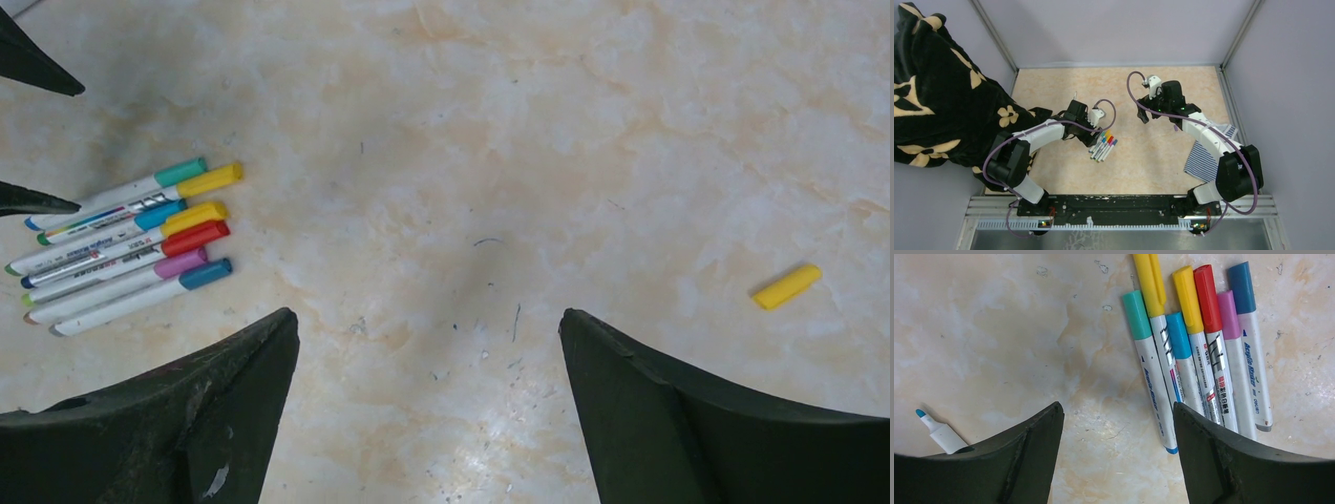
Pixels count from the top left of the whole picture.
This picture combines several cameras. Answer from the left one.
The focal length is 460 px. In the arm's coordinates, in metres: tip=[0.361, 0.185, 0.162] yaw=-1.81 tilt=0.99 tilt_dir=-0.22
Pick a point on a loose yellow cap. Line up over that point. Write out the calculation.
Loose yellow cap: pixel (788, 286)
Going straight down, the gripper lands at: (442, 313)
Gap right in the image ≈ 0.214 m
Gap up in the image ≈ 0.018 m
Image right, in the arm's axes = (cos(yaw), sin(yaw)) = (cos(-1.81), sin(-1.81)) = (-0.237, -0.972)
Image up, in the arm's axes = (-sin(yaw), cos(yaw)) = (0.972, -0.237)
Move = gap right · image right + gap up · image up = 0.214 · (-0.237, -0.972) + 0.018 · (0.972, -0.237) = (-0.033, -0.212) m
Goal = tip + move = (0.361, 0.185) + (-0.033, -0.212) = (0.328, -0.027) m
Length of the move = √((-0.033)² + (-0.212)²) = 0.215 m
Lined up already (within 0.02 m)? 0.215 ≥ 0.02, so no
